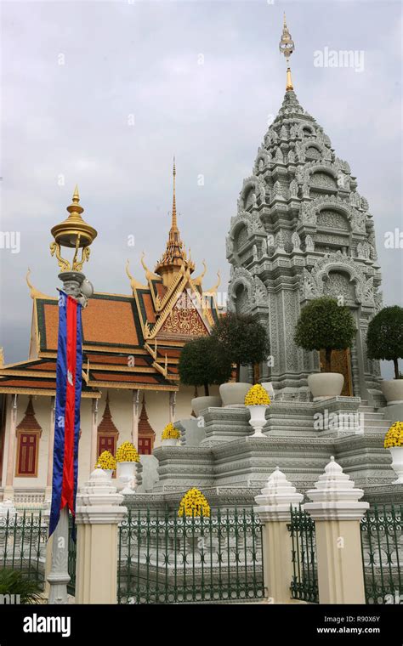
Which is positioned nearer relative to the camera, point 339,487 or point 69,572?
point 339,487

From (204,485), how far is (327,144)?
10.9 m

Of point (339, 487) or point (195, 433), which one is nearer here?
point (339, 487)

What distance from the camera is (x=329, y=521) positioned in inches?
243

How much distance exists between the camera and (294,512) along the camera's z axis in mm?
7156

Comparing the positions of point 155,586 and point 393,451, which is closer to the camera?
point 155,586

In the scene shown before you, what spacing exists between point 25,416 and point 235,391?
1267 cm

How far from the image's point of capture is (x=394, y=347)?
1502cm

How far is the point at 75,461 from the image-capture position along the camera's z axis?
256 inches

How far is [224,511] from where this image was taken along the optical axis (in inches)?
443

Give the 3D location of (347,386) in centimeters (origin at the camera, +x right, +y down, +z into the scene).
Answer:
(374, 162, 1623)

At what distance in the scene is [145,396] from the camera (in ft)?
90.2

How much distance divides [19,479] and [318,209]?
15102mm

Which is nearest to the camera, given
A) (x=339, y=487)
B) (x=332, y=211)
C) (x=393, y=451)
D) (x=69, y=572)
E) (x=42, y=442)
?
(x=339, y=487)

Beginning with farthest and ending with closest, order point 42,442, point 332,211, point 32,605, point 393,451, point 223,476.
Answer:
point 42,442 → point 332,211 → point 223,476 → point 393,451 → point 32,605

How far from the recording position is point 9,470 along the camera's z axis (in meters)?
23.3

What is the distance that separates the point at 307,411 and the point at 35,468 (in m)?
13.8

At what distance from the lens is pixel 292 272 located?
55.9 feet

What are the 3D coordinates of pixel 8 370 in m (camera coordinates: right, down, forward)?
(-7.41, 1.81, 24.28)

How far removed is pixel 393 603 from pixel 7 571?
3.92 meters

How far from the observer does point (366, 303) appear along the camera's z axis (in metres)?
16.8

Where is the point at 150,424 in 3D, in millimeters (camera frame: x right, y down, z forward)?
(-2215, 4376, 27281)

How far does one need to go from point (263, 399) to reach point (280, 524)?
6.65 m
